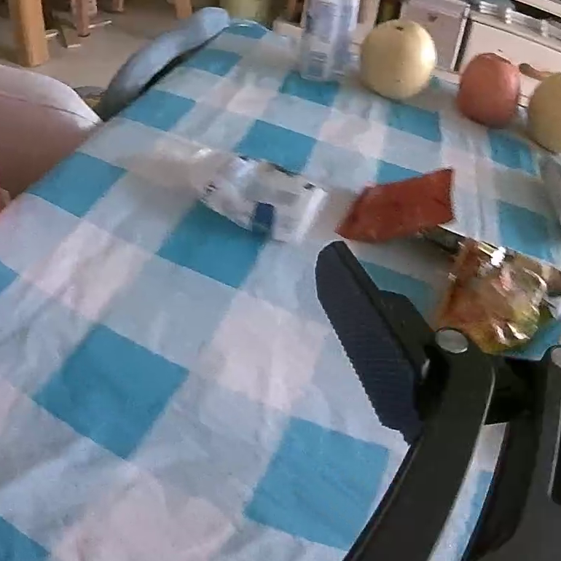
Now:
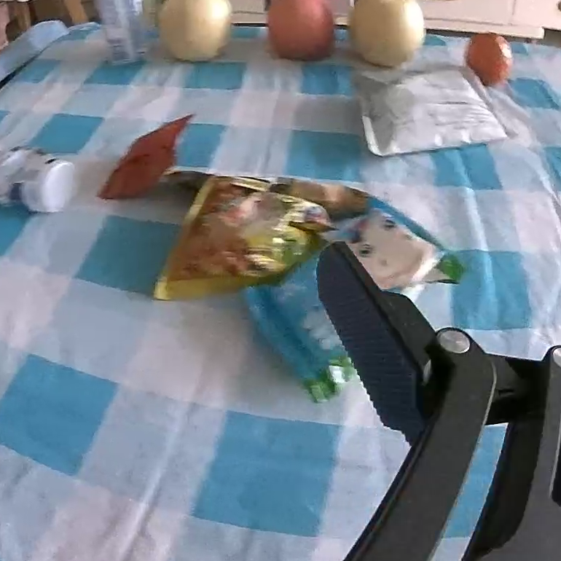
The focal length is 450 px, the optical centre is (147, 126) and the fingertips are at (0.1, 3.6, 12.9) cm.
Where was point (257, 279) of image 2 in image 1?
[507, 347]
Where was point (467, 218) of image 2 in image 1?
out of view
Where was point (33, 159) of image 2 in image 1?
[274, 177]
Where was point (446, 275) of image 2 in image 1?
out of view
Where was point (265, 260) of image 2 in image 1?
[516, 330]
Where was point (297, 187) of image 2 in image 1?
[519, 260]
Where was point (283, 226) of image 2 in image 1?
[535, 300]
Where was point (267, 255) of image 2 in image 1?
[519, 325]
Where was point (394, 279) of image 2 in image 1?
out of view
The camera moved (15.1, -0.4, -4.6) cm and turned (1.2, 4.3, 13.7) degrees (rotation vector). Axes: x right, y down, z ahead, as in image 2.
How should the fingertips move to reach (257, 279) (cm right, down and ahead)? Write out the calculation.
Match in image 1: (507, 347)
Lens distortion: too large to triangulate
Estimated depth ≈ 22.5 cm
Right of the camera ≈ 5.9 cm
Down from the camera ≈ 8.1 cm
Offset = (right, down, depth) - fingertips = (5.9, 8.1, 22.5) - (0.1, 3.6, 12.9) = (5.8, 4.5, 9.6) cm
Between the fingers? no
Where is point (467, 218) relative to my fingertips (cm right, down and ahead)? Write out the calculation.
Match in image 1: out of view, so can't triangulate
Estimated depth ≈ 23.2 cm
Right of the camera ≈ 20.7 cm
Down from the camera ≈ 5.9 cm
Offset = (right, down, depth) - fingertips = (20.7, 5.9, 23.2) - (0.1, 3.6, 12.9) = (20.6, 2.3, 10.3) cm
Between the fingers? no
